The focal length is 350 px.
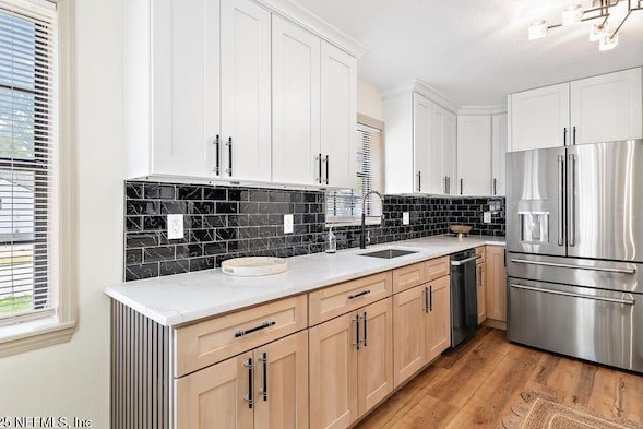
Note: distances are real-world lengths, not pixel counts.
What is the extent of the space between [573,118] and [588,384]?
2.17 m

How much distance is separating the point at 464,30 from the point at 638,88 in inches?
67.7

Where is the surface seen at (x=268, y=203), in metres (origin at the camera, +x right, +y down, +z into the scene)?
(-0.35, -0.07, 2.27)

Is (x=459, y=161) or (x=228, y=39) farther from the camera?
(x=459, y=161)

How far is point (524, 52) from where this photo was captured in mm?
2534

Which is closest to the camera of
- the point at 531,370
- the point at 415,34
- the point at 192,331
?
the point at 192,331

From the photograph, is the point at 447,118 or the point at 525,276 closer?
the point at 525,276

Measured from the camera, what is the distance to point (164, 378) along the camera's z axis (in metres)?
1.23

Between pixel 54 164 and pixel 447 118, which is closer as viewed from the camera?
pixel 54 164

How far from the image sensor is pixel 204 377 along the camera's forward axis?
1256 mm

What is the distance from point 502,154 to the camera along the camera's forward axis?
3934 millimetres

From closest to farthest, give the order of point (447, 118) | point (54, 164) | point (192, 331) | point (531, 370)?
1. point (192, 331)
2. point (54, 164)
3. point (531, 370)
4. point (447, 118)

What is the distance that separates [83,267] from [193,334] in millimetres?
708

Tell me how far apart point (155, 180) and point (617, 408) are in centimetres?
311

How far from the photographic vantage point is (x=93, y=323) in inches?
61.8

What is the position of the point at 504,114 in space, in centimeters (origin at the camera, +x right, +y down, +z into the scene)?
(206, -113, 390)

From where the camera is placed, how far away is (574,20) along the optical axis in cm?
167

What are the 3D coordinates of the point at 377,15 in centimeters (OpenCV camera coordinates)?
(33, -119, 205)

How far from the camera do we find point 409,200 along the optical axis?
12.3 feet

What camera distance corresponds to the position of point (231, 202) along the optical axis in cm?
206

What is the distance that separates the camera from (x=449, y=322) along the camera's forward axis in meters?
2.94

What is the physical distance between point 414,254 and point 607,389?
165 cm

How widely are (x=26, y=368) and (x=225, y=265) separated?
0.89 metres
